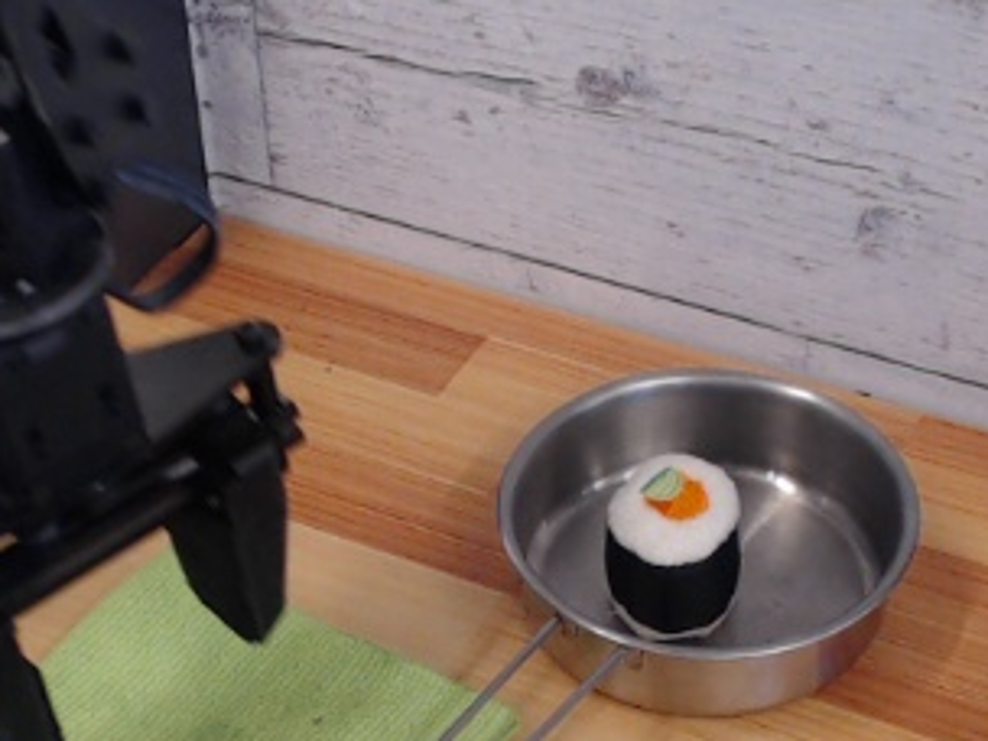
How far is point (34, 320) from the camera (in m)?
0.337
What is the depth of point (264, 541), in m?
0.414
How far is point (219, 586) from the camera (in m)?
0.435
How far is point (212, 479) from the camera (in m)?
0.401
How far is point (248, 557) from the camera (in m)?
0.414
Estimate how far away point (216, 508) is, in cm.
40.9
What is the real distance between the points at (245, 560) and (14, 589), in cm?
5.0
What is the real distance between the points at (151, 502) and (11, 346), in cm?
6.6
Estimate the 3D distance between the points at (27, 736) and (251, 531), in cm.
6.2
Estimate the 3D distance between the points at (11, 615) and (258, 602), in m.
0.060
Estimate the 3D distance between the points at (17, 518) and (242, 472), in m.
0.049
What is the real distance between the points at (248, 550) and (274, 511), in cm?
1.0
